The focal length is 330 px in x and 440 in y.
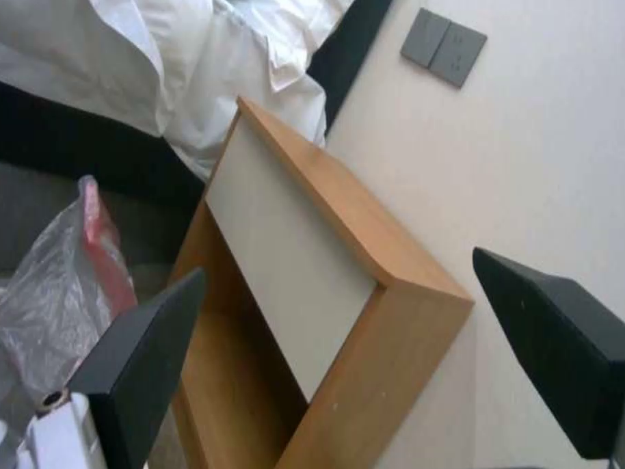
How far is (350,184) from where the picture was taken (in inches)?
26.09

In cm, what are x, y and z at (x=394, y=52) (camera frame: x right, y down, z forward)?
(20.1, -33.2, 80.8)

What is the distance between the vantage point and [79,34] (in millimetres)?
432

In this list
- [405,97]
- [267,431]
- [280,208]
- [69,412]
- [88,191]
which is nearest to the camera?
[69,412]

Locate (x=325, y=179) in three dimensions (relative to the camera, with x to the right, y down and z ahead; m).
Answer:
(0.020, -0.064, 0.521)

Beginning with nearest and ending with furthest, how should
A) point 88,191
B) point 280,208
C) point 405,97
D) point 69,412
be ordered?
point 69,412
point 88,191
point 280,208
point 405,97

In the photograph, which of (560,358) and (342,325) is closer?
(560,358)

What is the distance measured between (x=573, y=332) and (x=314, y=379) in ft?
1.213

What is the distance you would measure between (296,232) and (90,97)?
34.7cm

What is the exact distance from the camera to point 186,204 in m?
0.742

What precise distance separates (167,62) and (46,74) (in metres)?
0.161

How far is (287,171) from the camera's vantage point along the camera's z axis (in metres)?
0.493

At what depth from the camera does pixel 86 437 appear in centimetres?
6.7

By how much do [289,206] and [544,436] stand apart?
1.595 feet

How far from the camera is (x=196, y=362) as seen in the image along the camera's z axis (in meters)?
0.657

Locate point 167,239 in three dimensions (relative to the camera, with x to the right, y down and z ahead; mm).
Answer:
(-383, 10, 874)

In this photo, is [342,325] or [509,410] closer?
[342,325]

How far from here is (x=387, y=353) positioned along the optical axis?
45.3 centimetres

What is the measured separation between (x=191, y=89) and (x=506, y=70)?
600 mm

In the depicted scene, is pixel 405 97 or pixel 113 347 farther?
pixel 405 97

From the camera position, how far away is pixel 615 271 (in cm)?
49.3

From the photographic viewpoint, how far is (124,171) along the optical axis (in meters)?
0.628

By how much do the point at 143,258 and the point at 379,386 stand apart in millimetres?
648
